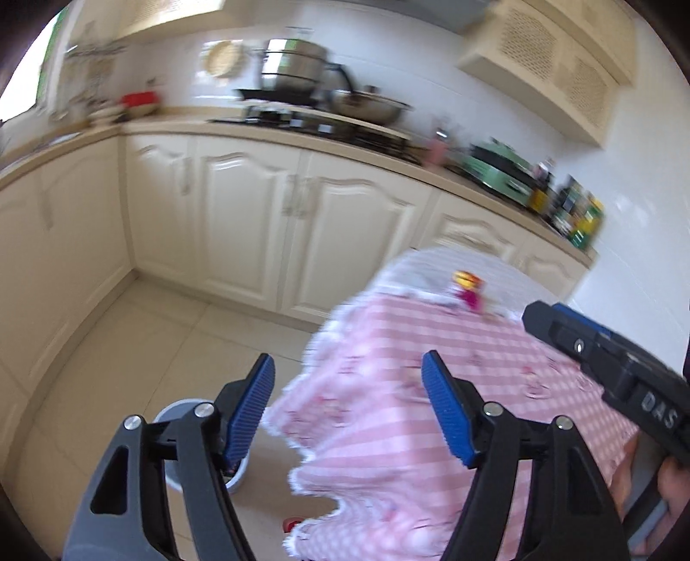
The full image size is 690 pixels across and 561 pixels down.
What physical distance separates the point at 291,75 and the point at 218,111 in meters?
0.590

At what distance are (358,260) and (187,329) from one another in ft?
2.510

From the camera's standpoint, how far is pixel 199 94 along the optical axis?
39.80 inches

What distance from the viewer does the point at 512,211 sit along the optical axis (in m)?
0.733

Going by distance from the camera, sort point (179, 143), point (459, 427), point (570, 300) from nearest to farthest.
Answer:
1. point (459, 427)
2. point (179, 143)
3. point (570, 300)

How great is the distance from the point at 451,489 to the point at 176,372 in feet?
3.251

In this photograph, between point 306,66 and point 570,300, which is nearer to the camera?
point 306,66

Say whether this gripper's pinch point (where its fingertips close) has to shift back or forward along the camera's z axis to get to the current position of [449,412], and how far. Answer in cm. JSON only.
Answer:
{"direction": "back", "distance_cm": 5.0}

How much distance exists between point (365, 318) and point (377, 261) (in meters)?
0.652

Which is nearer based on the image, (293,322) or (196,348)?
(196,348)

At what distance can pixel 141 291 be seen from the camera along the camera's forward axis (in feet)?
3.393

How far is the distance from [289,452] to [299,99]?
1.261 meters

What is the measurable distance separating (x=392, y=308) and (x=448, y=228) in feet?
2.077

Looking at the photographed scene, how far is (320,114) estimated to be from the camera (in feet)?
2.398

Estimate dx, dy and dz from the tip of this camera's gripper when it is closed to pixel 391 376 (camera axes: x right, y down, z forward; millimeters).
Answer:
(37, 38, 78)

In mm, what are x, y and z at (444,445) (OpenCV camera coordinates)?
(73, 117, 164)

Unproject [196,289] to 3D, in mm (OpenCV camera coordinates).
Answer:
(-694, 5, 1085)

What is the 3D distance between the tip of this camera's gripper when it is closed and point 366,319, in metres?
0.141

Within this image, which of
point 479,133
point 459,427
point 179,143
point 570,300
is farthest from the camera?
point 479,133

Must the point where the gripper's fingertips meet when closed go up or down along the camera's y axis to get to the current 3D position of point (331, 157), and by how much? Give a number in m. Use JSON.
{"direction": "up", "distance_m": 0.418}

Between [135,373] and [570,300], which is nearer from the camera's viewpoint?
[135,373]

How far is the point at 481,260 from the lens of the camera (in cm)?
47.6

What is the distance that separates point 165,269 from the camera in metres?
1.010

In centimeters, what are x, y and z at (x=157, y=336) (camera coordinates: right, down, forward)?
(-78.8, 20.0, 88.9)

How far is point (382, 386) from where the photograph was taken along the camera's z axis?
20.3 centimetres

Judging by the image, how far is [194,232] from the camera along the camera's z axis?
2.930ft

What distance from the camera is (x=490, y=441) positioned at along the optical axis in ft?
0.191
